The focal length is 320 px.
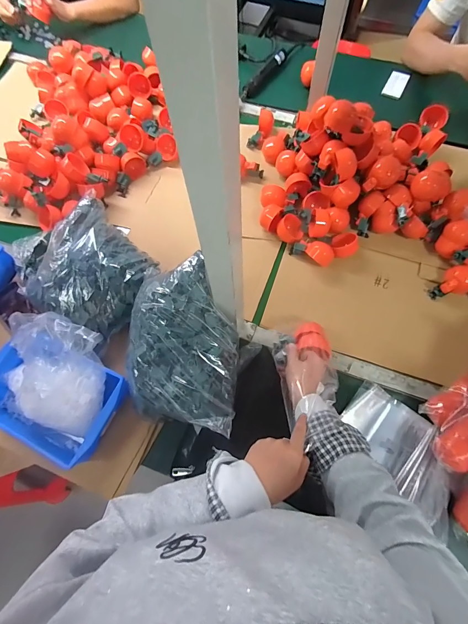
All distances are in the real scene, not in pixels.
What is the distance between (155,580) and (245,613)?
0.07 m

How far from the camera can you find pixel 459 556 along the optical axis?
56.0cm

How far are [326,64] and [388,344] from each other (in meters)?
0.66

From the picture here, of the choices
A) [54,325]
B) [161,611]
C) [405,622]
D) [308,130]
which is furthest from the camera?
[308,130]

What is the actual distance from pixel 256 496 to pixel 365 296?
502 millimetres

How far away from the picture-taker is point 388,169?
0.70 metres

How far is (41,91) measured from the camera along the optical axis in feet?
3.03

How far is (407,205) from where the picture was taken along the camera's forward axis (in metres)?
0.70

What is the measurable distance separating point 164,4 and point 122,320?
0.56 meters

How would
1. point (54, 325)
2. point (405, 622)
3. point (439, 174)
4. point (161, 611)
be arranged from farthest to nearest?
point (439, 174) → point (54, 325) → point (161, 611) → point (405, 622)

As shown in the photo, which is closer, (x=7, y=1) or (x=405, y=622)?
(x=405, y=622)

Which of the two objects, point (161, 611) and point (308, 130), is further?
point (308, 130)

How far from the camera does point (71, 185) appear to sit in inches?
31.17

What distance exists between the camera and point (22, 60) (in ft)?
3.55

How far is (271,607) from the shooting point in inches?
9.05

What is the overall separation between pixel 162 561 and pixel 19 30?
5.192 ft

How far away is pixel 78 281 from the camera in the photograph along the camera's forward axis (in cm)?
63.6

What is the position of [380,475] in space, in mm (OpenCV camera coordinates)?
(185, 207, 406)

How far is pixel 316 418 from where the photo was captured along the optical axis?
474 millimetres

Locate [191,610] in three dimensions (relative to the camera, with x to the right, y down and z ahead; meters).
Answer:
(-0.031, 0.216, 0.233)

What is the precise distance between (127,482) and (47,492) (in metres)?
0.90

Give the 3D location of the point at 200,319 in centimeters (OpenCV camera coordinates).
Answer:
(-5.8, 1.3, 55.1)

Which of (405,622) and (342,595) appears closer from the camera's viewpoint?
(405,622)
